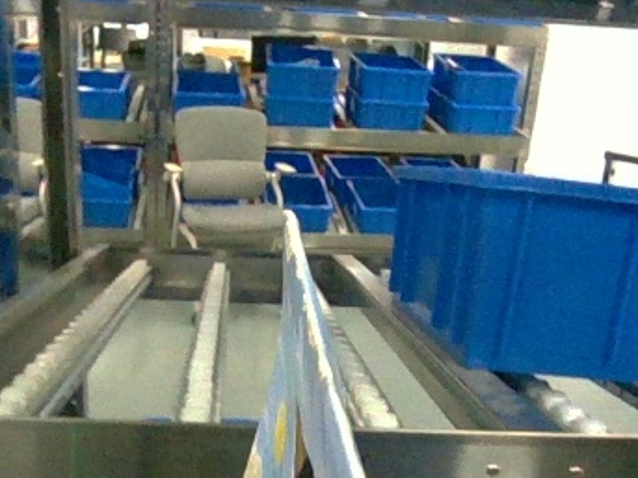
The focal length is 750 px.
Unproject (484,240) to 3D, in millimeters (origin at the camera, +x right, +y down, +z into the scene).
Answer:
(141, 3, 655)

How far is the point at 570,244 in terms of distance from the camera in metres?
0.653

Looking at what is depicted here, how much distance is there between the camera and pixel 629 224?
0.652 meters

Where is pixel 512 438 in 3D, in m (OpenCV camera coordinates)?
(0.133, 0.138, 0.514)

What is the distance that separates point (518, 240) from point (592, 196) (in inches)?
2.68

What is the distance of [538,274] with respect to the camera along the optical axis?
2.156 ft

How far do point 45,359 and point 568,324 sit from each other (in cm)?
49.0

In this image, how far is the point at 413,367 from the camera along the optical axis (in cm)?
78.7

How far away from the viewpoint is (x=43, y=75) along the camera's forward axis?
3.630 ft

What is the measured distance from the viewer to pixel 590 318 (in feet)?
2.194

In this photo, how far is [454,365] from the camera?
0.689 m

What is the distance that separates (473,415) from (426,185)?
0.288 meters

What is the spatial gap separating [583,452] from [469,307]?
18.7 centimetres

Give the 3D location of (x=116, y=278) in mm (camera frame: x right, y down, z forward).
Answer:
(-336, 66, 1216)

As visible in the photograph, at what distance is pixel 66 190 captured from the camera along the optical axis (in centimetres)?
116.1

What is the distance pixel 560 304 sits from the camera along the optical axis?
664 millimetres
